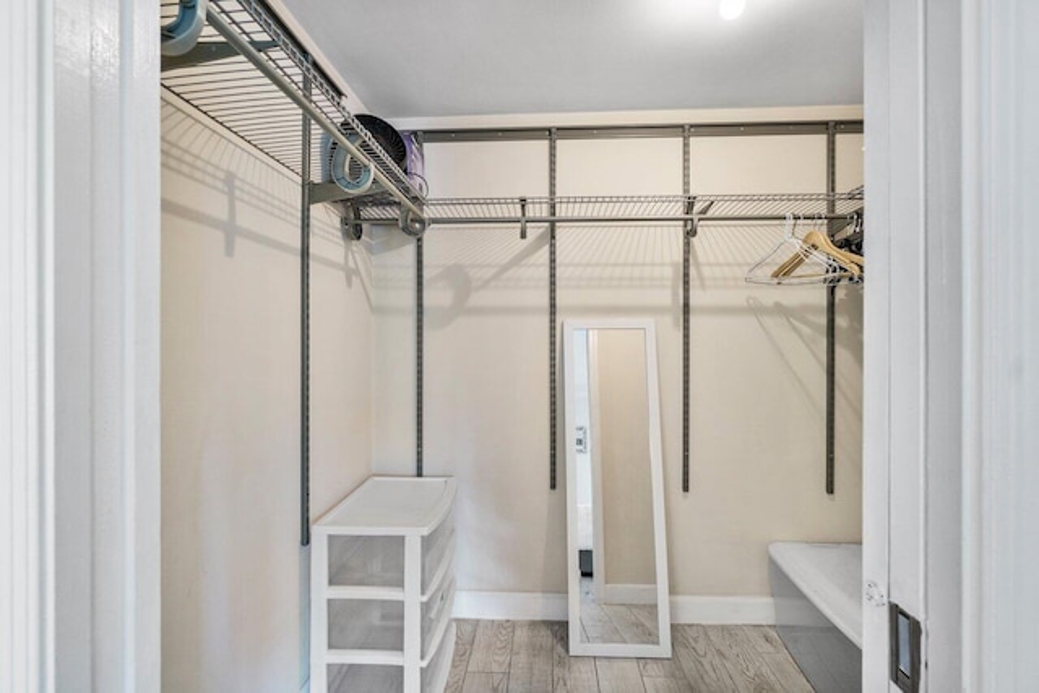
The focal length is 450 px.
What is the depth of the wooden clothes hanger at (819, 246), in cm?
170.9
